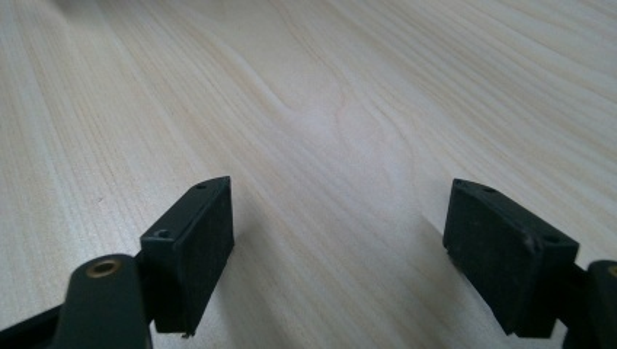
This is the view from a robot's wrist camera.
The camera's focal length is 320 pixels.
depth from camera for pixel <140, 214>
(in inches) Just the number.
4.3
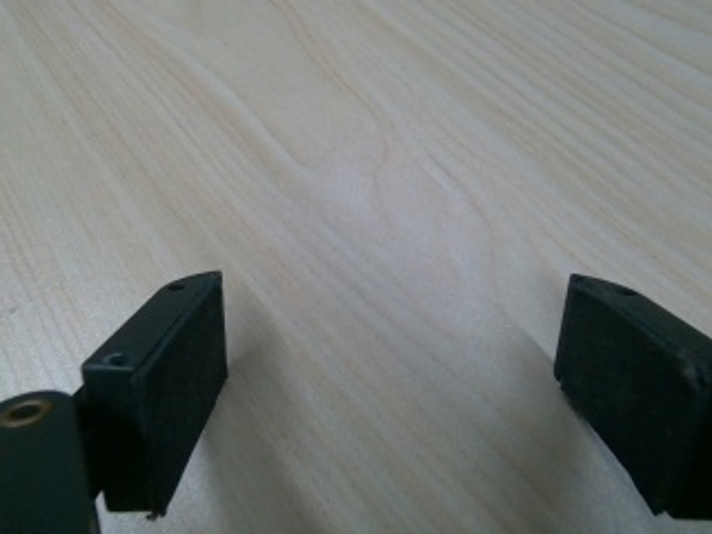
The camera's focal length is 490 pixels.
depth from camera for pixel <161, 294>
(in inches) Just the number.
3.1
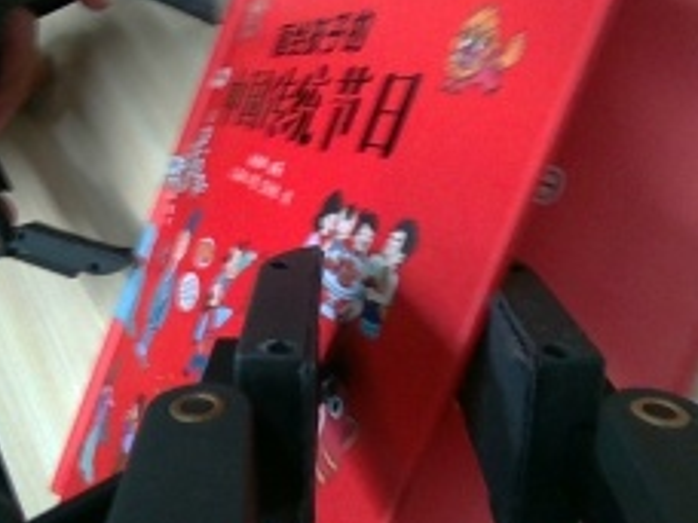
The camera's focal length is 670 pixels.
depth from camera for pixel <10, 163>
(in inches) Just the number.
12.2
